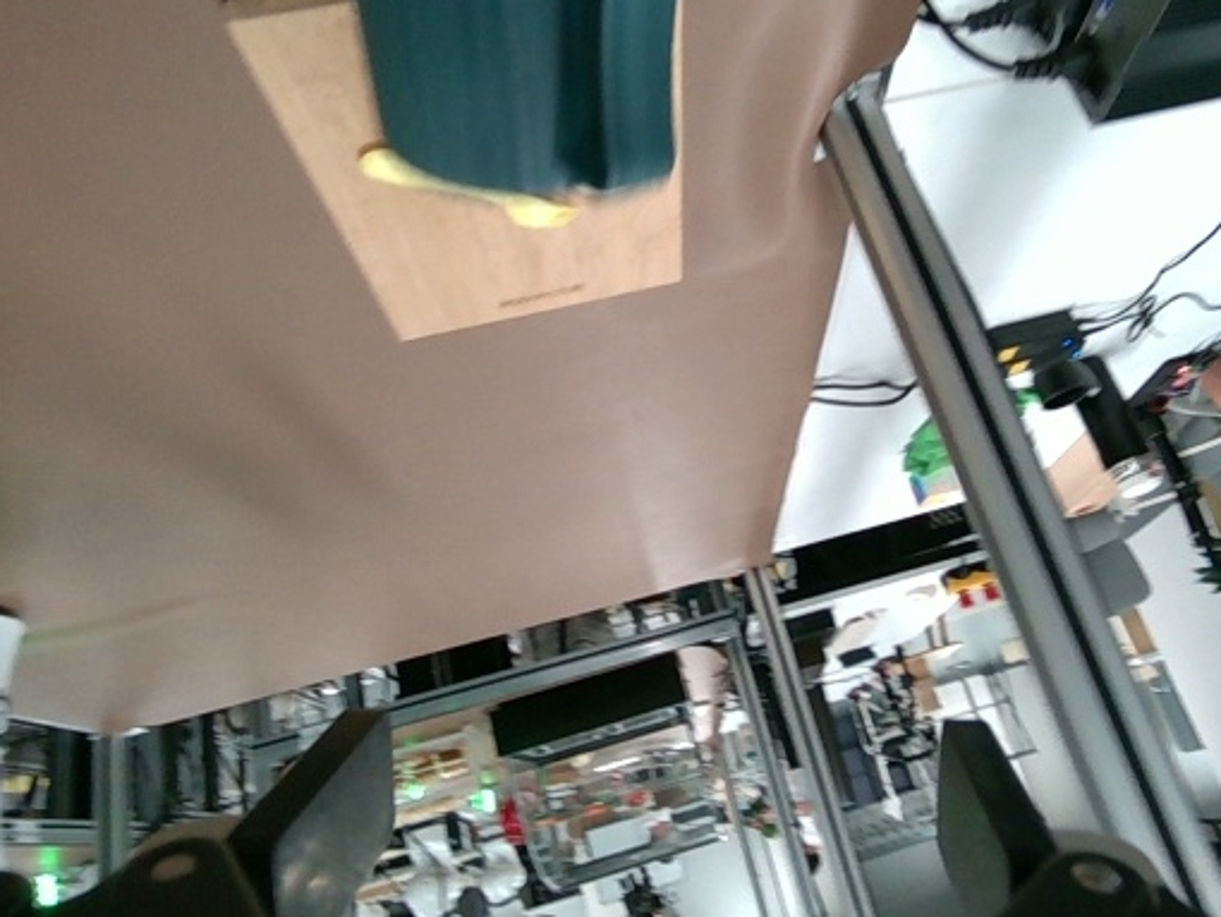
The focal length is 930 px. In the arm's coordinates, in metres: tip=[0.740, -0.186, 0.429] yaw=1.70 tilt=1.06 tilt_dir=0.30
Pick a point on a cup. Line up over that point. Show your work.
Cup: pixel (506, 1)
Spot straight below the gripper: (504, 149)
Offset right in the image ≈ 0.010 m
Offset up in the image ≈ 0.036 m
Image right, in the arm's axes = (cos(yaw), sin(yaw)) = (cos(1.70), sin(1.70)) = (-0.129, 0.992)
Image up, in the arm's axes = (-sin(yaw), cos(yaw)) = (-0.992, -0.129)
Move = offset right × image right + offset up × image up = 0.010 × (-0.129, 0.992) + 0.036 × (-0.992, -0.129) = (-0.037, 0.005) m
Goal = tip + move = (0.740, -0.186) + (-0.037, 0.005) = (0.703, -0.181) m
Length of the move = √((-0.037)² + 0.005²) = 0.037 m
Lined up already (within 0.02 m)? 0.037 ≥ 0.02, so no
